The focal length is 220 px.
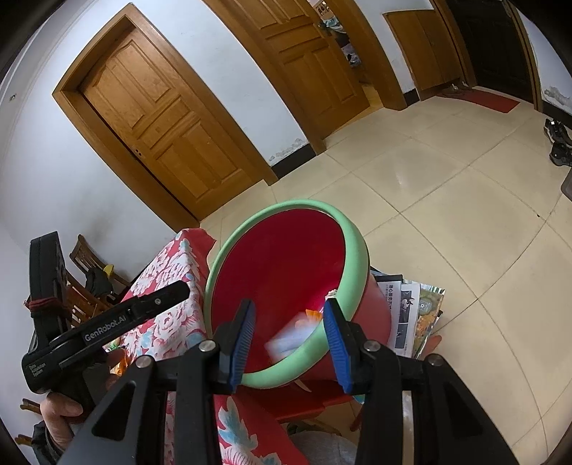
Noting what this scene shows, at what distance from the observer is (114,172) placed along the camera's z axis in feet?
4.43

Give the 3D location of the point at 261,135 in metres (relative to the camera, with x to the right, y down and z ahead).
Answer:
(-0.178, -0.717, 1.511)

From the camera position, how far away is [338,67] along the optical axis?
1614mm

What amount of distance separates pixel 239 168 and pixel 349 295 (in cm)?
183.4

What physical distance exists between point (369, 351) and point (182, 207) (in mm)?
2157

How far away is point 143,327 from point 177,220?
170.3cm

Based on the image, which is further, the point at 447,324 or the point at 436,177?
the point at 436,177

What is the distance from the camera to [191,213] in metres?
2.03

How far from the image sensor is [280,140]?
1565 mm

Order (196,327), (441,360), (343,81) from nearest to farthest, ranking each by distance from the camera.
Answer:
(441,360) < (196,327) < (343,81)

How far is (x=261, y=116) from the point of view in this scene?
1.43 metres

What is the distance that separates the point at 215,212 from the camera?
79.88 inches

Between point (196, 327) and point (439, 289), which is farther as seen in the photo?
point (439, 289)

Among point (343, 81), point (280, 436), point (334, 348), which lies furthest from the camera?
point (343, 81)

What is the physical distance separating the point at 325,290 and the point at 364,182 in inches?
34.70

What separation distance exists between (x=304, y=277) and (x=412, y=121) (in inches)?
63.03

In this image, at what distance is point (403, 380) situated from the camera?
0.06 m

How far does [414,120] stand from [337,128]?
2.419 feet

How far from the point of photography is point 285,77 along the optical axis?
4.480 ft

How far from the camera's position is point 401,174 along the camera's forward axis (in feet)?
3.40

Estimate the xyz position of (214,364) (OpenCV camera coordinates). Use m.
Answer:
(-0.027, 0.049, 0.070)

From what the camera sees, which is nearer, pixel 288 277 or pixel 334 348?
pixel 334 348

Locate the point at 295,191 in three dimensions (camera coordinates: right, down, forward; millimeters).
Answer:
(62, -278, 1479)
